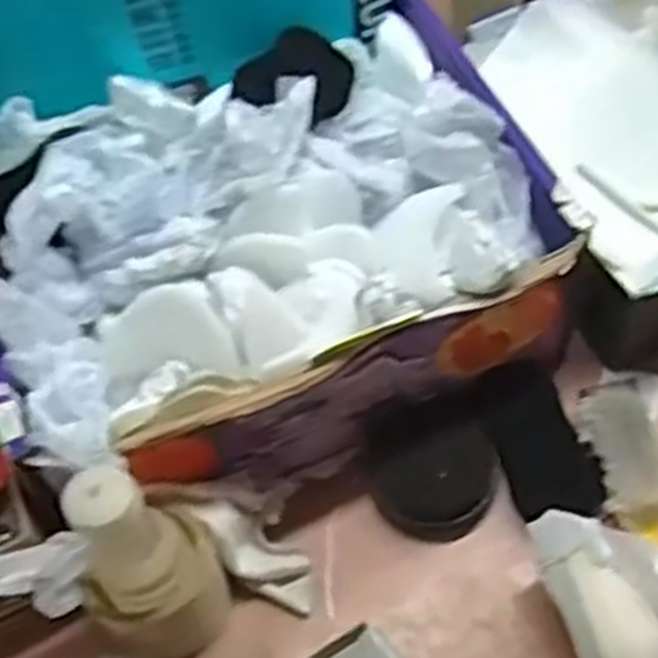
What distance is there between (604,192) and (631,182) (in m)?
0.027

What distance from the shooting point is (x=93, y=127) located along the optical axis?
79.0cm

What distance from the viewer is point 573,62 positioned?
0.891m

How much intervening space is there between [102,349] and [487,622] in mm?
317

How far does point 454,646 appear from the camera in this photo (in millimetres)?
684

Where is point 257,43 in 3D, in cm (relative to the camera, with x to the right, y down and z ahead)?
(-5.0, -20.8, 81.1)

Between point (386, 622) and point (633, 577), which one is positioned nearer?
point (633, 577)

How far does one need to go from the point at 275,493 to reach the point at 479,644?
18.2 centimetres

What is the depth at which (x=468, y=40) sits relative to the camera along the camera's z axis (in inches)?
34.92

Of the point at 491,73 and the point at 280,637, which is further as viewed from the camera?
the point at 491,73

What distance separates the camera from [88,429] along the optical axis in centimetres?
62.5

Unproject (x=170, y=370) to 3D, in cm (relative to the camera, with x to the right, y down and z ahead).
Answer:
(-10.0, 2.8, 67.2)

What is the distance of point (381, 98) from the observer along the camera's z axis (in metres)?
0.832

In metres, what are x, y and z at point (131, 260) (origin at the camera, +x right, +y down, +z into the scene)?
(-0.127, -0.042, 0.701)

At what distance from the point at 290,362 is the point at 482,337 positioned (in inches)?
5.54

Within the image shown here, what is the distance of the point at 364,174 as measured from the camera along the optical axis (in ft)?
2.358

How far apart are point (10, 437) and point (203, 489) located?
0.415 ft

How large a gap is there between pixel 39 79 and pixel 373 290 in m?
0.296

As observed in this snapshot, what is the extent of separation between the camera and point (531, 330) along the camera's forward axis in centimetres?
74.3

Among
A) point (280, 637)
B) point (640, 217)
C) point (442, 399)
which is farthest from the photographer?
point (640, 217)

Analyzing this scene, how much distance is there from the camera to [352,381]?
0.694 metres

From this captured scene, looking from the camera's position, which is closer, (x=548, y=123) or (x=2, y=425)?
(x=2, y=425)

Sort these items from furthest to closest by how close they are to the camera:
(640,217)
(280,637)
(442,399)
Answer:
(640,217), (442,399), (280,637)
